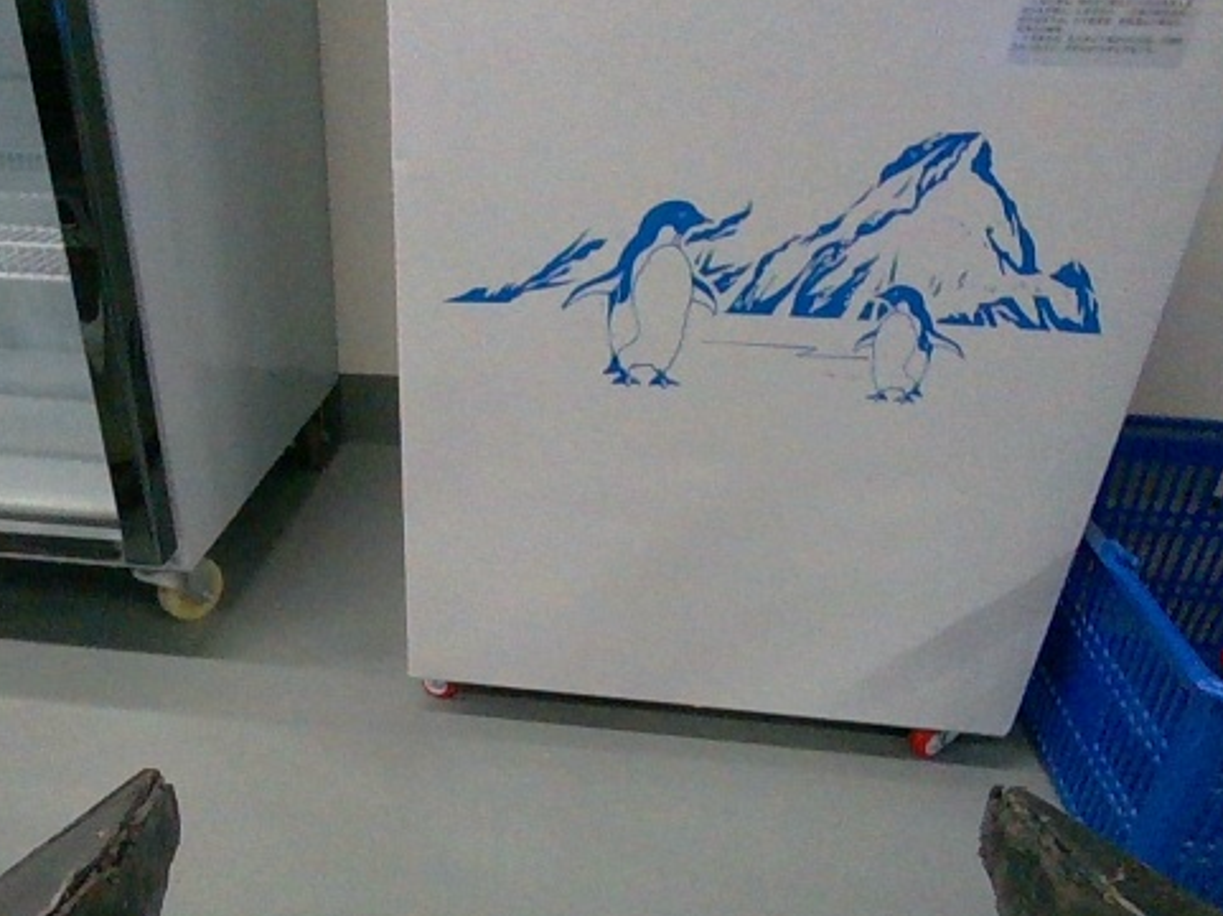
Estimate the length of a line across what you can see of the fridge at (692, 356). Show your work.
Actual span ≈ 50.9 cm
Edge pixels: (400, 356), (1145, 356)
Span in pixels = 1145 − 400 = 745 px
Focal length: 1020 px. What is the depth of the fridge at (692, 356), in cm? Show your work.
Depth = focal length × actual span / span in pixels = 1020 × 50.9 / 745 = 69.7 cm
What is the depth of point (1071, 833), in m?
0.088
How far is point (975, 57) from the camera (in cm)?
60.2
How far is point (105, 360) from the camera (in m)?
0.791
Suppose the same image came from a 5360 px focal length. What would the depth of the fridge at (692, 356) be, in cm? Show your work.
Depth = focal length × actual span / span in pixels = 5360 × 50.9 / 745 = 366.2 cm
